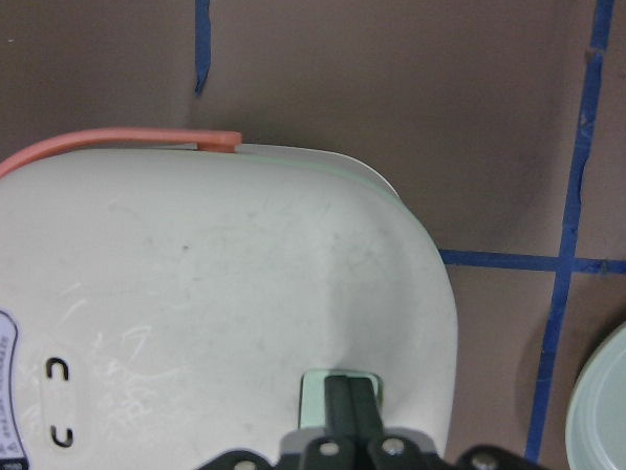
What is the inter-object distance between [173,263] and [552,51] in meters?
0.262

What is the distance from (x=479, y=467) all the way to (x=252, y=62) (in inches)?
10.65

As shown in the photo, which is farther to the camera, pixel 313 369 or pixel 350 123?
pixel 350 123

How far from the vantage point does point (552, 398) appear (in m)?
0.340

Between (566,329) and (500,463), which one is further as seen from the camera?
(566,329)

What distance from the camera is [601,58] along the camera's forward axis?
0.286m

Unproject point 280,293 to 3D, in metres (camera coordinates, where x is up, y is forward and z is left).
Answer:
(-0.018, 0.147, 0.010)

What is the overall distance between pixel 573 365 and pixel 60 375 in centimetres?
31.7

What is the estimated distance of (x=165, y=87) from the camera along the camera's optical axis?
1.043 ft

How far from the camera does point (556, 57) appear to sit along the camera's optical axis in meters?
0.289

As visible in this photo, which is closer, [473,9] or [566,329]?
[473,9]

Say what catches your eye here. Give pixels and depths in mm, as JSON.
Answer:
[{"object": "button", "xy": [314, 393], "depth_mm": 152}]

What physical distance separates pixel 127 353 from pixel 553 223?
10.62 inches

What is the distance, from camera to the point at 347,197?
148 mm

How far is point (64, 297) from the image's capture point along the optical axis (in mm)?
153

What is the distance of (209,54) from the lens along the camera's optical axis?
310 mm

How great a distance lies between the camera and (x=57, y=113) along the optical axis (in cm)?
32.9

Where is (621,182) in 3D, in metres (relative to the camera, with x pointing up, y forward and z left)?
(0.033, 0.301, -0.193)
